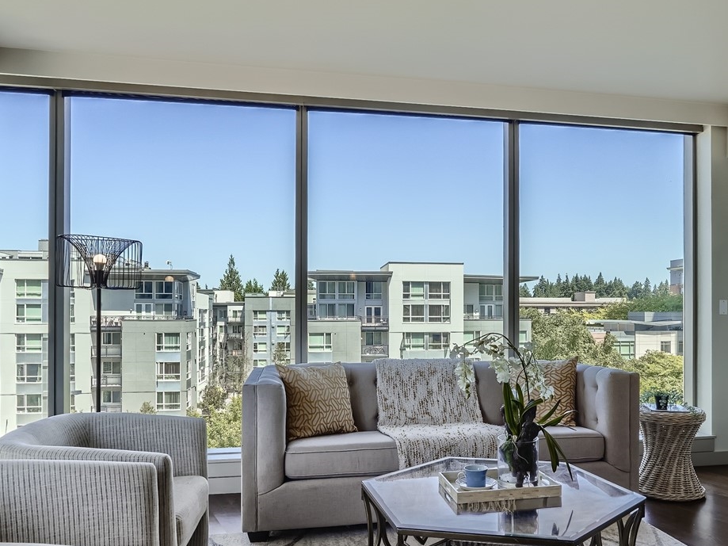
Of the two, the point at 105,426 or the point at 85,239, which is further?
the point at 85,239

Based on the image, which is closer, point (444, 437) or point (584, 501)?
point (584, 501)

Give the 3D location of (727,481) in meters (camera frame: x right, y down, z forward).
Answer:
(2.42, 1.38, 4.00)

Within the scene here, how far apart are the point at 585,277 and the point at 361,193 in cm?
176

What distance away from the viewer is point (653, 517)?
3.32 meters

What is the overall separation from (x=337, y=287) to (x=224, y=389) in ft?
3.27

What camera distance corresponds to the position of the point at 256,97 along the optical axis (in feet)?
13.9

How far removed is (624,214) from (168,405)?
3505 mm

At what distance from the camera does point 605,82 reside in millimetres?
4225

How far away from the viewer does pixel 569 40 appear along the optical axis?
11.8ft

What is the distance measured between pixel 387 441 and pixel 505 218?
2.02 m

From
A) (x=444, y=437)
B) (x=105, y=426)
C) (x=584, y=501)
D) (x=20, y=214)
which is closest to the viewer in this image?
(x=584, y=501)

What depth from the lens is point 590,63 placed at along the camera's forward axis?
12.8 feet

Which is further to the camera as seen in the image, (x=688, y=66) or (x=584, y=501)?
(x=688, y=66)

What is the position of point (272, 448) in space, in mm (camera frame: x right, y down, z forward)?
(-442, 864, 3159)

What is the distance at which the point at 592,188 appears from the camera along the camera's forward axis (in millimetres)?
4729

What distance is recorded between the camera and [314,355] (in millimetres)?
4322

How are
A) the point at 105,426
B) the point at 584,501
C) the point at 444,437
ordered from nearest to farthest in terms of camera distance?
the point at 584,501, the point at 105,426, the point at 444,437

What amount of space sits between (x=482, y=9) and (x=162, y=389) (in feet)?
9.54

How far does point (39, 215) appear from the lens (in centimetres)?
412

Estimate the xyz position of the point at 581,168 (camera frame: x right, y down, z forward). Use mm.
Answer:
(1637, -776, 4730)

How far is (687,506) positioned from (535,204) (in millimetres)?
2248

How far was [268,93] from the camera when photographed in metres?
4.19
